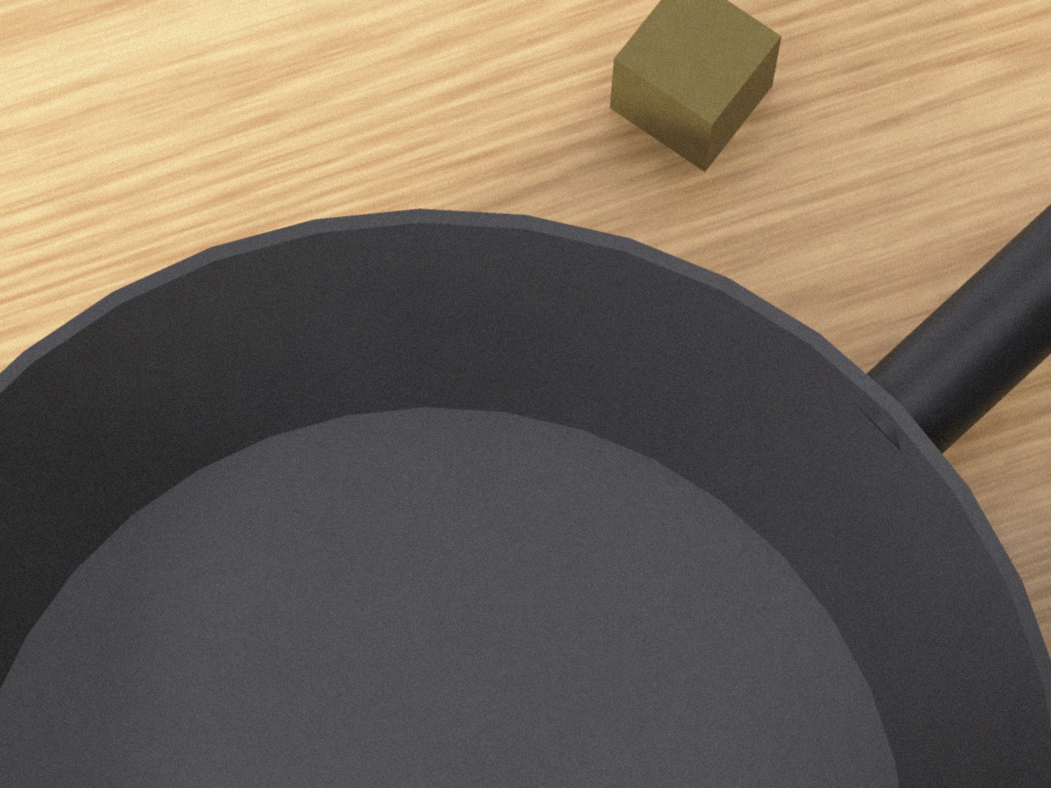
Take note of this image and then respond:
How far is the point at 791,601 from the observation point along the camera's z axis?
2.343 ft

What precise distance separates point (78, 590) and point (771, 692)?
0.140m

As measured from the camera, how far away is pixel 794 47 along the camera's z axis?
76.0 cm

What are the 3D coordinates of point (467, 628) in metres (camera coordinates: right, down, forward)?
(-0.012, 0.047, 0.711)

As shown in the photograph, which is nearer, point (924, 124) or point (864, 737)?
point (864, 737)

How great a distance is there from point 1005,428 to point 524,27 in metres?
0.134

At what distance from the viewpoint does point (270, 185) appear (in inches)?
29.43

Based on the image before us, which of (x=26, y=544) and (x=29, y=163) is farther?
(x=29, y=163)

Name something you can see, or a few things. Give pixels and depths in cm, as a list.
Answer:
- cube (694, 75): 73.0 cm

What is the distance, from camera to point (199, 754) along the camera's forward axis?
0.702 m

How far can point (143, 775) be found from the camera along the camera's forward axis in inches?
27.58

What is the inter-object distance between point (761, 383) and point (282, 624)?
0.107 metres

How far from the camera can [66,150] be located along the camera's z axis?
0.750m

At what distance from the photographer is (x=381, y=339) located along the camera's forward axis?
714 mm

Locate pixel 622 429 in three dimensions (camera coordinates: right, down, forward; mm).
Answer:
(20, 7, 722)

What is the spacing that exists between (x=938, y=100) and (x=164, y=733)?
0.212m

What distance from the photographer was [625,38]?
0.760m
